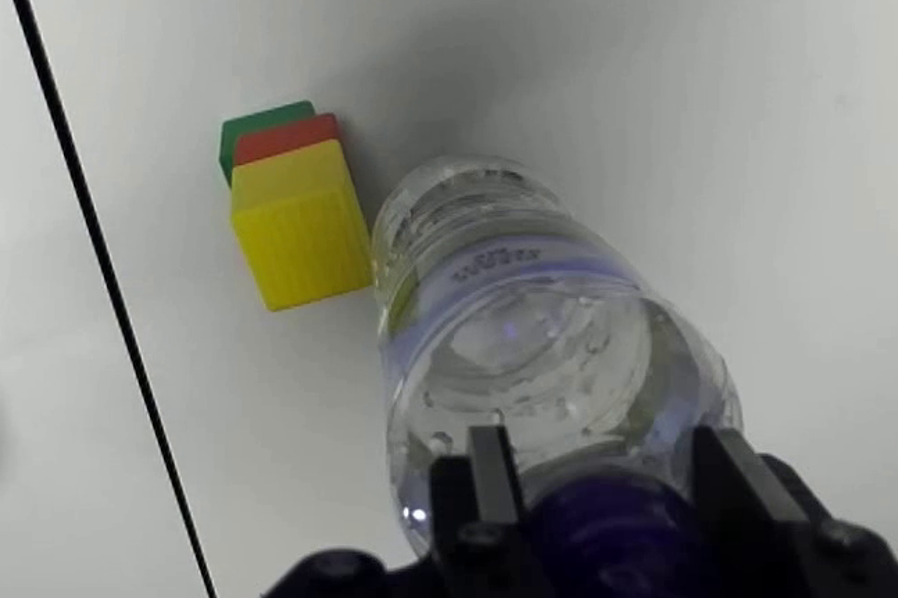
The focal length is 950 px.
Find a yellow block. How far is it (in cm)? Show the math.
Position in the image: (301, 229)
Edges: (279, 156), (318, 298)
Size in pixels = √((318 - 279)² + (298 - 156)²) = 147 px
Actual size ≈ 6.4 cm
Distance = focal length × actual size / size in pixels = 950 × 6.4 / 147 = 41.4 cm
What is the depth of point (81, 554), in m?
0.70
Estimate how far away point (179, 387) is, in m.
0.61
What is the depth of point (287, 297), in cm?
41.3
